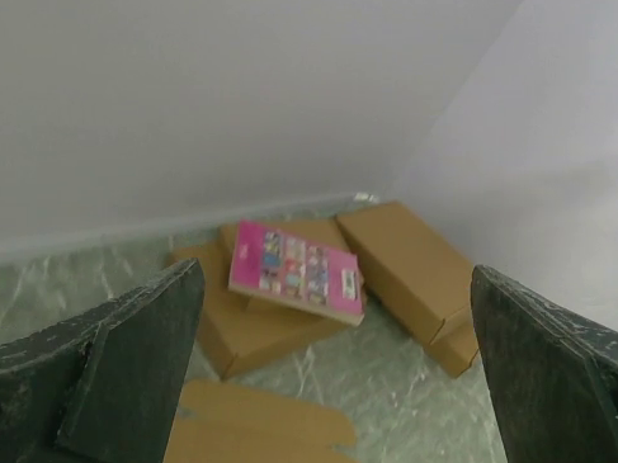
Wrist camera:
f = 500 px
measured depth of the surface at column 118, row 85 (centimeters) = 56.8
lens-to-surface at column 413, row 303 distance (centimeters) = 78.5
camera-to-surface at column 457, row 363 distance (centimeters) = 83.3
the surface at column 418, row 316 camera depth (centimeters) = 78.7
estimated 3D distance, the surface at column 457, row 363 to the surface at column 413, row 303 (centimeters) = 14.6
